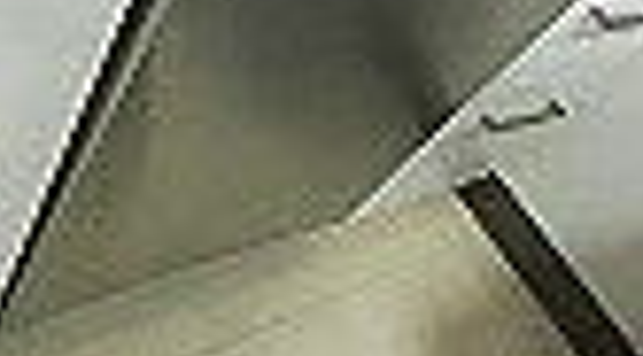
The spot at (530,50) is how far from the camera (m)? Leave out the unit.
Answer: 1.00
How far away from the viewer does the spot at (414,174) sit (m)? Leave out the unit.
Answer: 1.24
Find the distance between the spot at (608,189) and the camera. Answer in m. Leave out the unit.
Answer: 1.43
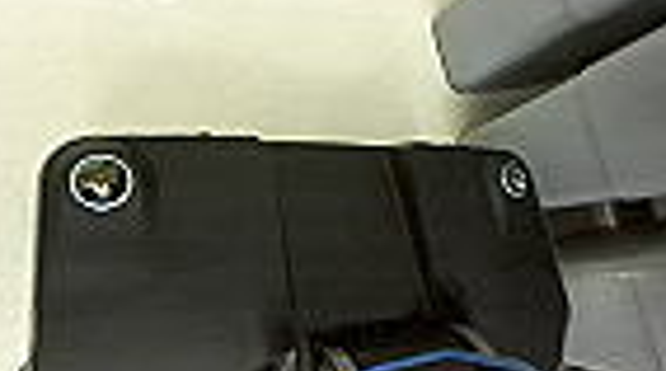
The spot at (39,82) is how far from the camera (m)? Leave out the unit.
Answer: 0.68
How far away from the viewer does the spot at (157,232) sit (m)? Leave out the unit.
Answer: 0.44
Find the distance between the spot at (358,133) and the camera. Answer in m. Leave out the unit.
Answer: 0.89
